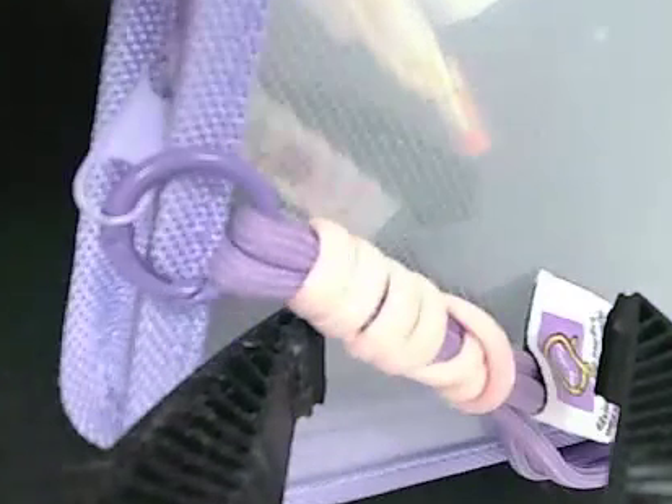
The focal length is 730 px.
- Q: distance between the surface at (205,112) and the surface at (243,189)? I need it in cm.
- roughly 1.3 cm
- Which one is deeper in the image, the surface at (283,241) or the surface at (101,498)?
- the surface at (283,241)
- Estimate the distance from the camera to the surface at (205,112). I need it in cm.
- roughly 11.3 cm
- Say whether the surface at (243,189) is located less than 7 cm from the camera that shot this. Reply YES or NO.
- NO
